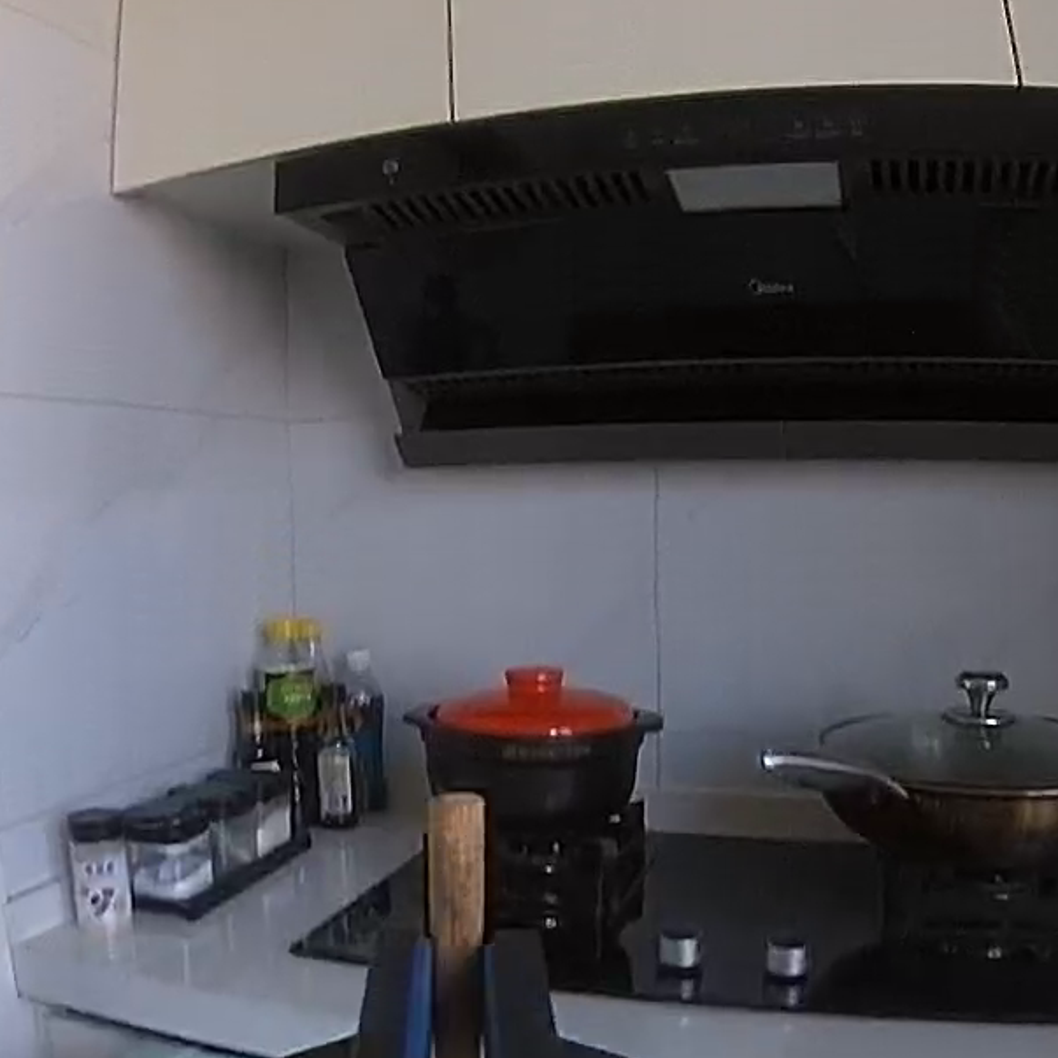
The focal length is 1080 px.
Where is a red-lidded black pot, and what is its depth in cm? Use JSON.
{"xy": [550, 753], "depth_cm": 97.1}
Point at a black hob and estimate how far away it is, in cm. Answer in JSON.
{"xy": [1007, 958], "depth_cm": 80.3}
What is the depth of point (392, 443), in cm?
134.5
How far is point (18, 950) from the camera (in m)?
0.925
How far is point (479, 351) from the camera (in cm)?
113.4
